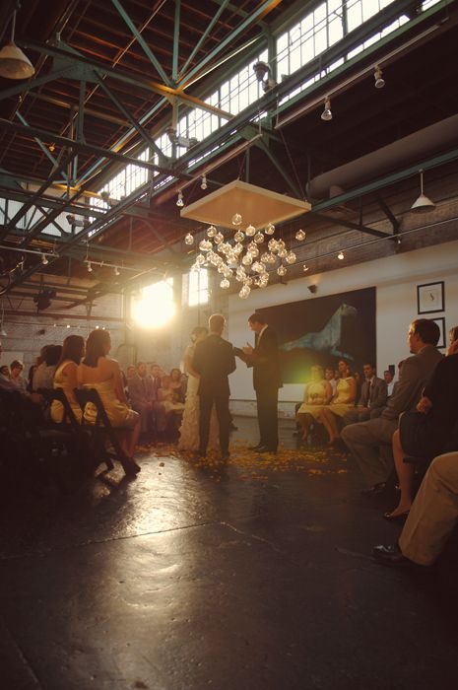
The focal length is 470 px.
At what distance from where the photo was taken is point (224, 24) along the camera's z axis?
742 cm

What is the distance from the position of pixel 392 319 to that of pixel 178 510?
7.36 meters

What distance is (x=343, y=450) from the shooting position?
257 inches

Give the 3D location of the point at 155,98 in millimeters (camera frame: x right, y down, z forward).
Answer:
(-1394, -4656, 8852)

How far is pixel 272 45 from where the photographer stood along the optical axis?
785 cm

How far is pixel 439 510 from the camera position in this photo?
2148mm

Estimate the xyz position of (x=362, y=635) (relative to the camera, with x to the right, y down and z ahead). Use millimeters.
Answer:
(482, 1043, 1687)

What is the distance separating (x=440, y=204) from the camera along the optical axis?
8805 mm

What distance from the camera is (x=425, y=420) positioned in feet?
8.91

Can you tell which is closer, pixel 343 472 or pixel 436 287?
pixel 343 472

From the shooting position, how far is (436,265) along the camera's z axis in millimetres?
8766

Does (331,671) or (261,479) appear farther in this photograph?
(261,479)

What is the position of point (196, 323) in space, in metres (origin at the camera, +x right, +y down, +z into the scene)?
(-1.10, -0.72, 15.87)

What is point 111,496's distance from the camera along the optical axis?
369cm

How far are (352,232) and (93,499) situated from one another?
8794 millimetres

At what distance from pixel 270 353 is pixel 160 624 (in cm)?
457

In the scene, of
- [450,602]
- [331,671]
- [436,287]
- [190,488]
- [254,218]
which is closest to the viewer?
[331,671]

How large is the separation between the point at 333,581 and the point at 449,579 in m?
0.58

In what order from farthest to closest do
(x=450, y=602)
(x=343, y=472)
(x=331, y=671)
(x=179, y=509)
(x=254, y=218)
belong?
(x=254, y=218) > (x=343, y=472) > (x=179, y=509) > (x=450, y=602) > (x=331, y=671)

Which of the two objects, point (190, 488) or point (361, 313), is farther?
point (361, 313)

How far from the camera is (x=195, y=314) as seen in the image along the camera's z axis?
15.8 m

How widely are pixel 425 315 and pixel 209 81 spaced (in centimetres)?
597

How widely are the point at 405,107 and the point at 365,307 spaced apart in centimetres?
404
